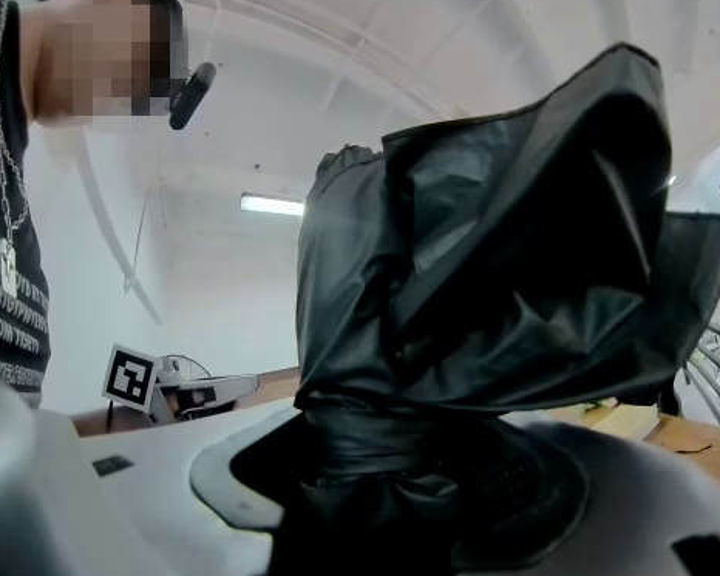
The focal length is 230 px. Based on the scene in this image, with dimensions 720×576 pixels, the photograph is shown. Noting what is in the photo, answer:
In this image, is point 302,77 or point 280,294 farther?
point 280,294

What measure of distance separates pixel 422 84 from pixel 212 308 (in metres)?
3.125

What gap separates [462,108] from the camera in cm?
198.4

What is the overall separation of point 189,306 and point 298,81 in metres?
2.387

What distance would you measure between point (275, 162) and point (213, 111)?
0.737m

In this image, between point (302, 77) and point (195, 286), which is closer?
point (302, 77)

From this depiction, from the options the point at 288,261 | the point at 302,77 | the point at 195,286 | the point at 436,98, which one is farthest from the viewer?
the point at 288,261

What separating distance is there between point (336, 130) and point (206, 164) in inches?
48.46

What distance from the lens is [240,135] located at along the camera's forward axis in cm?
169.8

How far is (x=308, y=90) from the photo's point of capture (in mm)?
1545

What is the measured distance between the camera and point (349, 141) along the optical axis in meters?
2.133

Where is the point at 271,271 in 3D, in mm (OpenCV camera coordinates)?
(-1118, -205, 2887)

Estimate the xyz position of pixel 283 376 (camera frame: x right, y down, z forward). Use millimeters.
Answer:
(-922, 1048, 2698)

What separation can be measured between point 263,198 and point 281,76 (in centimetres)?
99.7

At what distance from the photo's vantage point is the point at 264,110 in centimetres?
159.5

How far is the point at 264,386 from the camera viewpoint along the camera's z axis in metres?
2.540

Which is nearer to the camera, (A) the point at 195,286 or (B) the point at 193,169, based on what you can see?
(B) the point at 193,169

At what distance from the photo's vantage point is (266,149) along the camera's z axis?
6.255 ft

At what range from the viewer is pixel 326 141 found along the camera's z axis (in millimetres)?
2048

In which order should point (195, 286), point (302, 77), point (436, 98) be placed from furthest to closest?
point (195, 286) > point (436, 98) > point (302, 77)

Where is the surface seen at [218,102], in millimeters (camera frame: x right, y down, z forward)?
(-1143, -1399, 1394)

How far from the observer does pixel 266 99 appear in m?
1.518

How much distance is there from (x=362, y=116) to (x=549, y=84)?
2409 millimetres
